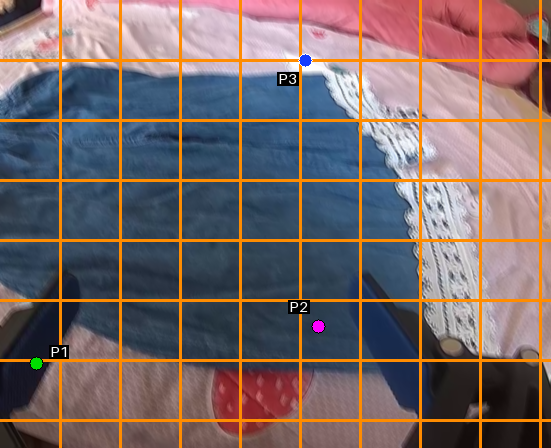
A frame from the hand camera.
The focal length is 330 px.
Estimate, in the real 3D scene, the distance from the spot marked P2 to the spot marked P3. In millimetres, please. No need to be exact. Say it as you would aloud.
Four hundred fifty millimetres.
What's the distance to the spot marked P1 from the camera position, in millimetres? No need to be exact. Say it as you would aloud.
Sixty-seven millimetres.
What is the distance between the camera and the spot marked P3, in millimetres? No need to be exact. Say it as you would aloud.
Four hundred ninety-nine millimetres.
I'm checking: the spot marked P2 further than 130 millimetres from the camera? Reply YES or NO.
YES.
